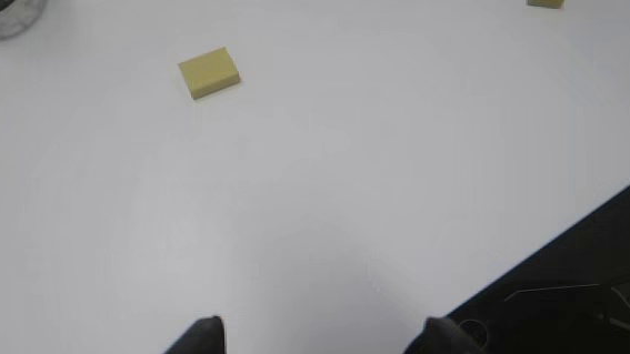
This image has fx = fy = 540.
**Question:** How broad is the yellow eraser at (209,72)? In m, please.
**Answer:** About 0.031 m.

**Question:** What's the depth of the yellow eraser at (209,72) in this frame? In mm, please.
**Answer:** I'd say 336 mm.

